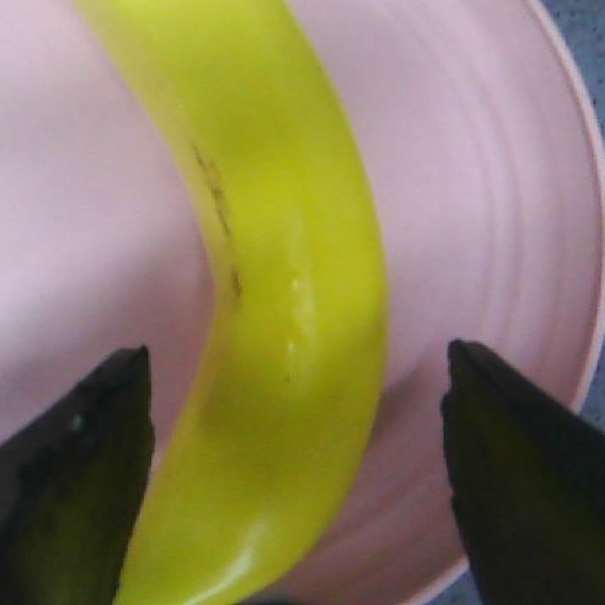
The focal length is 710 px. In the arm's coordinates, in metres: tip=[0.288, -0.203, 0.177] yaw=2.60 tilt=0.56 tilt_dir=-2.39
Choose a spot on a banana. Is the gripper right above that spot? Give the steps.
Banana: pixel (179, 2)
Going straight down, the gripper lands at: (279, 422)
Offset right in the image ≈ -0.023 m
Offset up in the image ≈ 0.077 m
Image right, in the arm's axes = (cos(yaw), sin(yaw)) = (cos(2.60), sin(2.60)) = (-0.857, 0.516)
Image up, in the arm's axes = (-sin(yaw), cos(yaw)) = (-0.516, -0.857)
Move = offset right × image right + offset up × image up = -0.023 × (-0.857, 0.516) + 0.077 × (-0.516, -0.857) = (-0.020, -0.078) m
Goal = tip + move = (0.288, -0.203) + (-0.020, -0.078) = (0.268, -0.281) m
Distance to move = √((-0.020)² + (-0.078)²) = 0.081 m
Lined up (within 0.02 m)? 0.081 ≥ 0.02, so no
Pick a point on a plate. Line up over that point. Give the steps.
Plate: pixel (18, 242)
Going straight down, the gripper lands at: (279, 422)
Offset right in the image ≈ -0.056 m
Offset up in the image ≈ 0.037 m
Image right, in the arm's axes = (cos(yaw), sin(yaw)) = (cos(2.60), sin(2.60)) = (-0.857, 0.516)
Image up, in the arm's axes = (-sin(yaw), cos(yaw)) = (-0.516, -0.857)
Move = offset right × image right + offset up × image up = -0.056 × (-0.857, 0.516) + 0.037 × (-0.516, -0.857) = (0.029, -0.061) m
Goal = tip + move = (0.288, -0.203) + (0.029, -0.061) = (0.317, -0.264) m
Distance to move = √(0.029² + (-0.061)²) = 0.068 m
Lined up already (within 0.02 m)? 0.068 ≥ 0.02, so no
